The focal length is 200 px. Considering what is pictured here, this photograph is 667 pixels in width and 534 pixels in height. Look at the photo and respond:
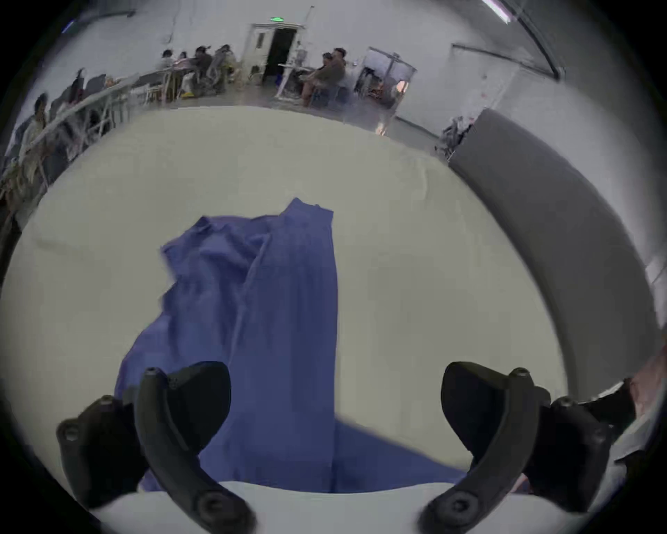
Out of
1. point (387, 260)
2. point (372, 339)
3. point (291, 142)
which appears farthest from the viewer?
point (291, 142)

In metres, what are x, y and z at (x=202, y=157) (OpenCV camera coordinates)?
(-0.314, -0.264, 0.357)

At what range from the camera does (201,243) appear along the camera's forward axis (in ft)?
0.778

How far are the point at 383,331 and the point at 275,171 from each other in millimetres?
381

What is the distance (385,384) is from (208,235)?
30.8 centimetres

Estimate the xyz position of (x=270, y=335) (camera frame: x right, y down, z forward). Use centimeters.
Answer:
(-6.8, 7.3, 19.9)

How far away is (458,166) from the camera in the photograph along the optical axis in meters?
0.911

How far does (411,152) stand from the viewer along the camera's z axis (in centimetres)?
90.9

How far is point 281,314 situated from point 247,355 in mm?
76

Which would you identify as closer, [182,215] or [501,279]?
[182,215]

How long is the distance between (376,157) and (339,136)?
0.188 metres

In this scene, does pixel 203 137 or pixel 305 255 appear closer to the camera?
pixel 305 255

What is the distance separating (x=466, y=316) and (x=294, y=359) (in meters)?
0.311

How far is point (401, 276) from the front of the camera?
31.7 cm

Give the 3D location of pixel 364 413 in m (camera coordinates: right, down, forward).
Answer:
(0.034, 0.160, 0.179)

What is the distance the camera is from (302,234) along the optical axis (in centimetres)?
30.1

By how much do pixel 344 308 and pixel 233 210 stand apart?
9.22 inches

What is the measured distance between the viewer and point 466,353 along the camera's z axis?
0.859 feet

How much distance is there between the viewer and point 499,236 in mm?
654

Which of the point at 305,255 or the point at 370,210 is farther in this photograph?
the point at 370,210

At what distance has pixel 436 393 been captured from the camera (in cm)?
21.1

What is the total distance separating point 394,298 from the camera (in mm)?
286

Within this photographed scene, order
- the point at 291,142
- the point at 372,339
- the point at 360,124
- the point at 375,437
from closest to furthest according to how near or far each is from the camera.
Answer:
the point at 375,437 → the point at 372,339 → the point at 291,142 → the point at 360,124
